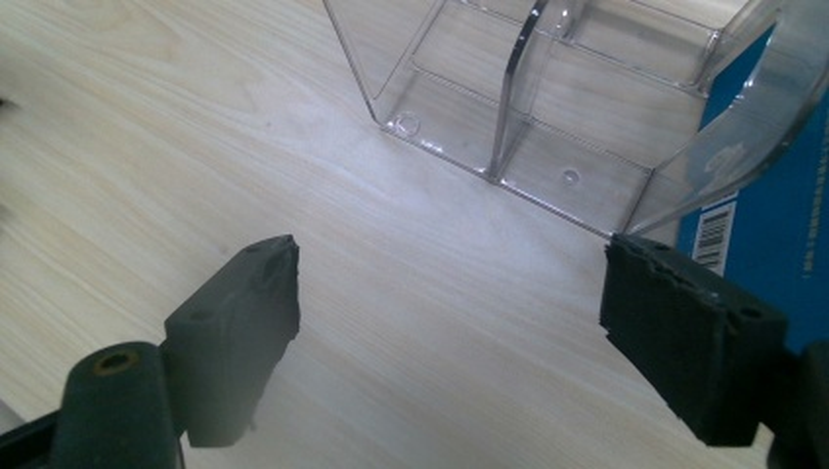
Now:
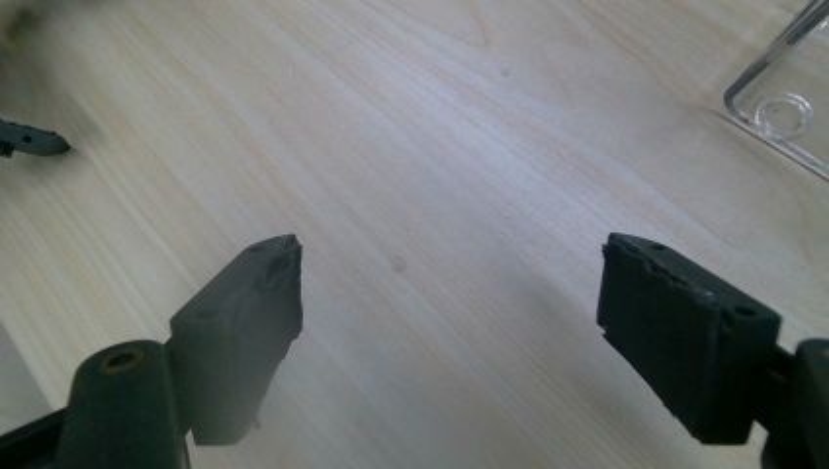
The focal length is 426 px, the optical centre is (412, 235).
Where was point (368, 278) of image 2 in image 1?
[208, 262]
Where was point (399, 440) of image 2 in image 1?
hidden
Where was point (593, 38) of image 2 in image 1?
[312, 96]
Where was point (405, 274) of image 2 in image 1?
[229, 254]
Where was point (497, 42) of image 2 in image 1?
[261, 107]
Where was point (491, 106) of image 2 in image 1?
[263, 146]
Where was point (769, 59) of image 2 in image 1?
[399, 94]
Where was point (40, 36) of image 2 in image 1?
out of view
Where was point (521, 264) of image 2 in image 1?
[291, 233]
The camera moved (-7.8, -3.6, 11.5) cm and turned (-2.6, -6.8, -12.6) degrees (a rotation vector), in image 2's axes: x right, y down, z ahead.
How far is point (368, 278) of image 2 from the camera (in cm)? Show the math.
Same point in image 1: (208, 262)
Lens distortion: small
Without the rotation = (208, 262) rotated by (2.6, 6.8, 12.6) degrees = (268, 204)
Shift in x = 268 - 368 = -100 px
Pixels from centre = 268 - 412 = -144 px
Depth = (focal length * move right - pixels from centre * move ahead) / shift = (426 * (-7.8) - (-144) * 11.5) / (-100) = (-3322.8 - (-1656)) / (-100) = -1666.8 / (-100) = 16.7 cm
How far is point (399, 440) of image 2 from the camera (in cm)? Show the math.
Same point in image 1: hidden, so can't triangulate
Depth by eye ~ 15.0 cm
